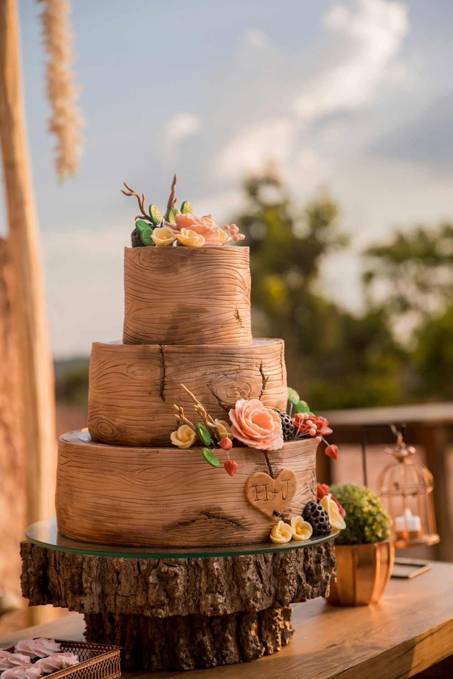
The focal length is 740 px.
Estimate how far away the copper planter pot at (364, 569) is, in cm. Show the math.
Endpoints: (336, 565), (393, 565)
Real size ≈ 19.9 cm
Size in pixels = 393 − 336 = 57 px
Distance = focal length × real size ÷ size in pixels = 740 × 19.9 ÷ 57 = 258.4 cm
